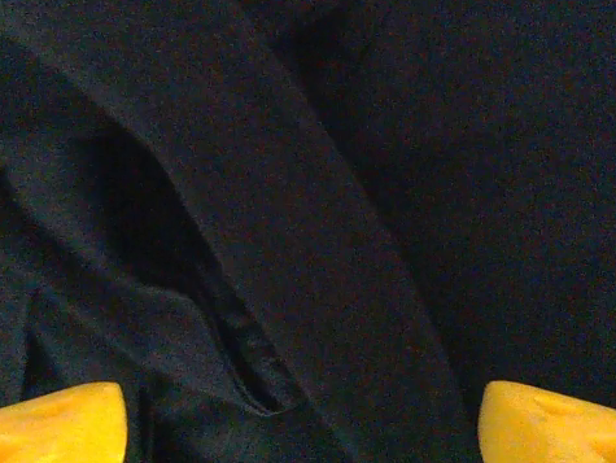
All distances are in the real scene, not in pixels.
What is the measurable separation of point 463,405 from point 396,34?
9.2 cm

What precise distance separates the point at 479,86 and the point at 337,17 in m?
0.039

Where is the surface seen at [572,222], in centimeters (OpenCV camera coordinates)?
(5.9, -0.2, 11.4)

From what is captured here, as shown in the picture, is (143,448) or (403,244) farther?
(143,448)

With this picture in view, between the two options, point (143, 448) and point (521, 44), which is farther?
point (143, 448)

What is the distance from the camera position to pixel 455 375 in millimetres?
126

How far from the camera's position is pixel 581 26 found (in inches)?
4.26

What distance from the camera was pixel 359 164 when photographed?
0.132 m

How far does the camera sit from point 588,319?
4.54 inches

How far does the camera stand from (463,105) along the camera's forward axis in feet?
0.399

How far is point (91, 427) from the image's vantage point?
0.265ft

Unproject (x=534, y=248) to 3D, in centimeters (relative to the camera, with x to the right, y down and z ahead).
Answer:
(5.3, 0.4, 11.8)

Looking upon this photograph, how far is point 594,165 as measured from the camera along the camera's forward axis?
0.111 m

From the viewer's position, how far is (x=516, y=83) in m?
0.116

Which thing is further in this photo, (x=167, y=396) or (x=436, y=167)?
(x=167, y=396)

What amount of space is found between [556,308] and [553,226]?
0.062 feet

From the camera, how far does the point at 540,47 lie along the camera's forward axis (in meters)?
0.112

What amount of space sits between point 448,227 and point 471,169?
0.015 metres

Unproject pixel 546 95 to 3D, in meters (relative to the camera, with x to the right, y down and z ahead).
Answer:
(0.054, -0.031, 0.113)

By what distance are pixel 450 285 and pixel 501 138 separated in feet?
0.124

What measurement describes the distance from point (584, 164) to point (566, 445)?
6.7cm
